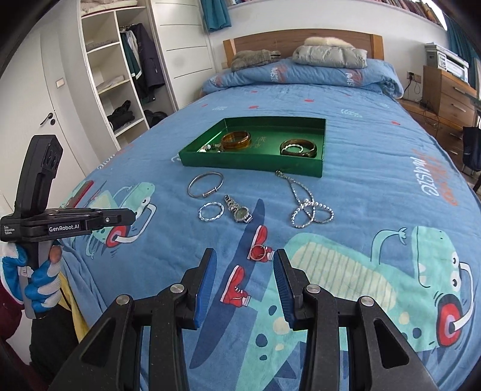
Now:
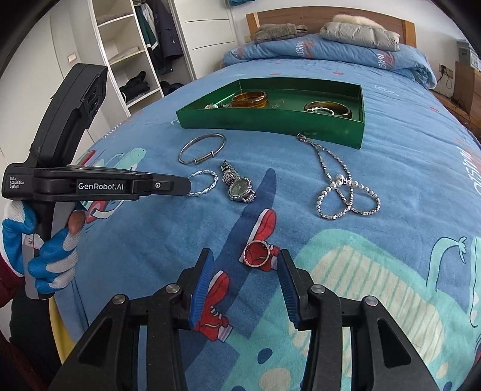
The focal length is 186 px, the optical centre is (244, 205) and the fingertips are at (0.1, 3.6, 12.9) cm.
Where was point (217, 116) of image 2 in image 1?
[214, 158]
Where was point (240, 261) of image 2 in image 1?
[248, 258]
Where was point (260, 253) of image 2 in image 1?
[260, 252]
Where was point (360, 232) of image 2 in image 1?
[320, 233]
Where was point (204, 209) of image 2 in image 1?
[219, 229]
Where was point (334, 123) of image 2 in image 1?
[302, 161]
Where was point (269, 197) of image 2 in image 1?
[261, 218]
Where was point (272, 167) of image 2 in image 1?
[261, 198]
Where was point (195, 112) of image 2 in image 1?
[195, 154]
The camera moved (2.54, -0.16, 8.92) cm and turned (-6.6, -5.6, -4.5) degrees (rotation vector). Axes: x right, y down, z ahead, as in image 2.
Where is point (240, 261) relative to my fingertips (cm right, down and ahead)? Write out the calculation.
Match in image 1: (248, 258)
Lens distortion: small
With the camera's turn undone = (248, 258) rotated by (6.6, 5.6, 4.5) degrees = (263, 237)
Parallax in y = 237 - 261 = -24 px
Pixels from centre = 237 - 205 = 32 px
Depth = (focal length · move down - pixels from centre · move ahead) / parallax = (186 · (-0.16) - 32 · 8.92) / (-24) = (-29.76 - 285.44) / (-24) = -315.2 / (-24) = 13.1 cm
Right of the camera ≈ -0.3 cm
Down from the camera ≈ 4.1 cm
From the fingertips = (right, down, depth) - fingertips = (-0.3, 4.1, 13.1) - (0.1, 3.6, 12.9) = (-0.4, 0.5, 0.2) cm
If I closed now, would that point be between the fingertips? yes
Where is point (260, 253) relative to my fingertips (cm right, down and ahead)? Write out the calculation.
Match in image 1: (260, 252)
Lens distortion: small
With the camera's turn undone = (260, 252) rotated by (6.6, 5.6, 4.5) degrees = (275, 232)
Parallax in y = 232 - 253 = -21 px
Pixels from centre = 232 - 205 = 27 px
Depth = (focal length · move down - pixels from centre · move ahead) / parallax = (186 · (-0.16) - 27 · 8.92) / (-21) = (-29.76 - 240.84) / (-21) = -270.6 / (-21) = 12.9 cm
Right of the camera = (x - centre x) · depth / focal length = (260 - 244) · 12.9 / 186 = 1.1 cm
Down from the camera = (y - centre y) · depth / focal length = (253 - 205) · 12.9 / 186 = 3.3 cm
From the fingertips = (right, down, depth) - fingertips = (1.1, 3.3, 12.9) - (0.1, 3.6, 12.9) = (1.0, -0.3, 0.0) cm
If I closed now, would that point be between the fingertips? yes
